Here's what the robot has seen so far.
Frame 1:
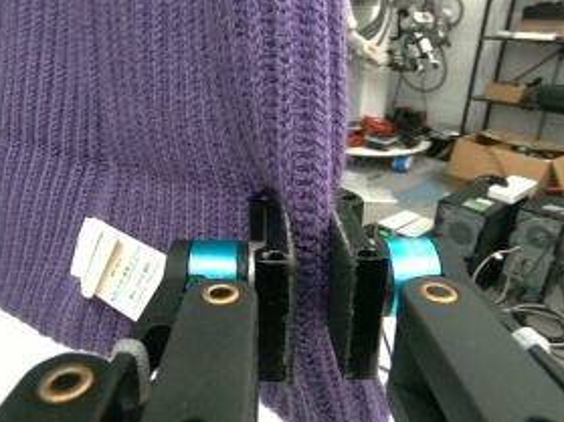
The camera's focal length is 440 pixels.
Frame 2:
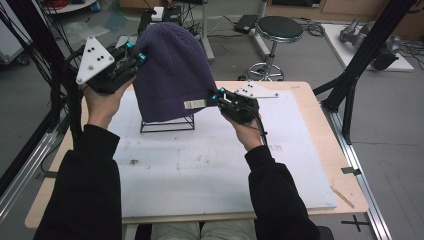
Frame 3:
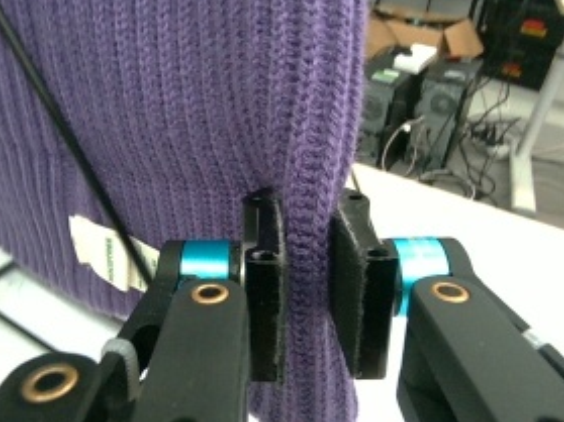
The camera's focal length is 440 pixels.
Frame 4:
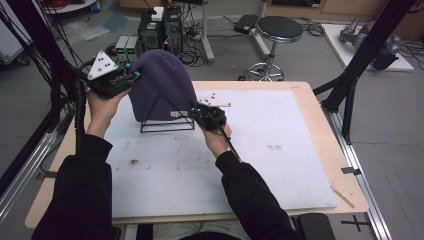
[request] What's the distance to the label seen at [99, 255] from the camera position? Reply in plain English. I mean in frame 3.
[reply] That's 15.9 cm.
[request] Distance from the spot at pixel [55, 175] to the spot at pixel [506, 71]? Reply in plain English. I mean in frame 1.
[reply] It comes to 340.5 cm.
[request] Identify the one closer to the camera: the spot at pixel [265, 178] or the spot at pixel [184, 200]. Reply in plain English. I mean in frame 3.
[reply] the spot at pixel [265, 178]
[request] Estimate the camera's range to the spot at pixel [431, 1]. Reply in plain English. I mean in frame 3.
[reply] Approximately 284.9 cm.
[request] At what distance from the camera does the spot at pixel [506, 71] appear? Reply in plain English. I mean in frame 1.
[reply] Around 303.4 cm.
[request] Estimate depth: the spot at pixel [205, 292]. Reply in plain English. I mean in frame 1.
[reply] Estimated at 7.2 cm.
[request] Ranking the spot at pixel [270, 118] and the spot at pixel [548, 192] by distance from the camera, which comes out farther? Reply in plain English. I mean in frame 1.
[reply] the spot at pixel [548, 192]
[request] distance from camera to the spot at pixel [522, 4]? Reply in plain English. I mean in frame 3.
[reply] The spot at pixel [522, 4] sits about 230.6 cm away.
